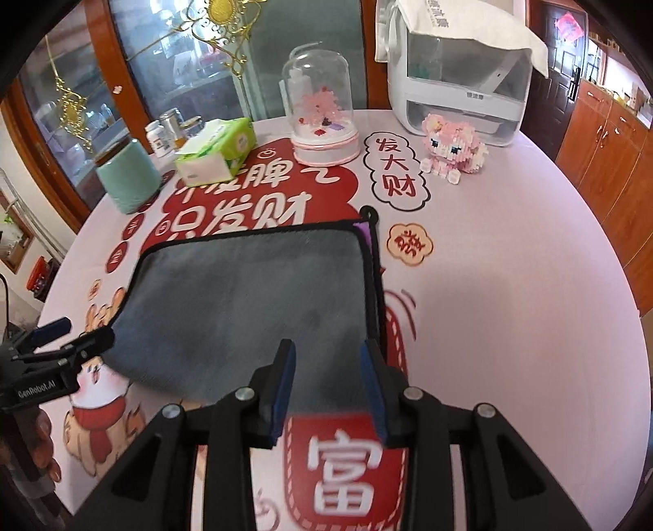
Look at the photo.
Distance of the spot at pixel (500, 259) from the lens? [cm] Estimated at 22.6 centimeters.
How far from the spot at pixel (340, 337) is the spot at pixel (409, 438)? [cm] approx 12.6 centimeters
Estimate the distance from the camera to the spot at pixel (362, 256). [cm] 23.3 centimeters, roughly.
Which sits further from the lens, the spot at pixel (409, 438) or the spot at pixel (385, 142)? The more distant is the spot at pixel (385, 142).
Of the spot at pixel (416, 258) and the spot at pixel (340, 337), which one is farther from the camera? the spot at pixel (416, 258)
Find the depth of the spot at pixel (232, 154). [cm] Estimated at 33.9 centimeters.
How far is the spot at pixel (232, 154) located from the spot at pixel (385, 142)? [cm] It's about 25.3 centimeters.
